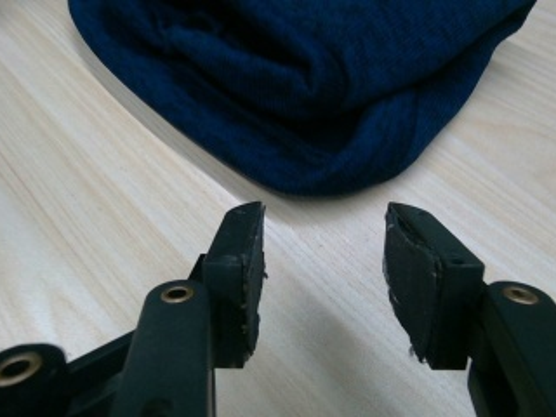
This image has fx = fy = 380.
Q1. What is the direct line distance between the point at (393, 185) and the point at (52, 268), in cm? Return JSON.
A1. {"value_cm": 14.1}

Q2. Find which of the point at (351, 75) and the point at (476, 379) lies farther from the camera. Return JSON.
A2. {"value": "point at (351, 75)"}

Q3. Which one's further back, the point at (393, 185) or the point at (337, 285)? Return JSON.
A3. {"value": "point at (393, 185)"}

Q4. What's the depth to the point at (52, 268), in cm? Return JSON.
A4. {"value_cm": 14.6}

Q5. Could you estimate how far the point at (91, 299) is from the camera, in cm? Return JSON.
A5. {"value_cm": 13.9}

